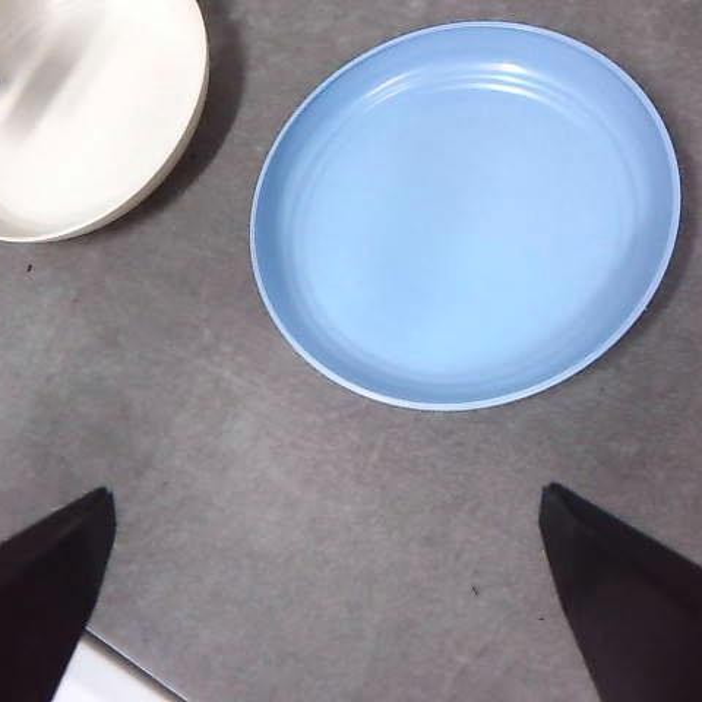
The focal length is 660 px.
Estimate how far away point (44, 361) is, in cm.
38.4
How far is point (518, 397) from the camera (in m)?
0.287
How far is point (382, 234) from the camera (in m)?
0.344
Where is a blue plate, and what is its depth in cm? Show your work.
Position in the image: (467, 212)
Edge pixels: (252, 215), (679, 215)
Apparent size = 679 - 252 = 427 px
Real size ≈ 19.9 cm
Distance = focal length * real size / apparent size = 660 * 19.9 / 427 = 30.8 cm
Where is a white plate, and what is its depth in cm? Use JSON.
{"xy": [89, 120], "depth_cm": 41.0}
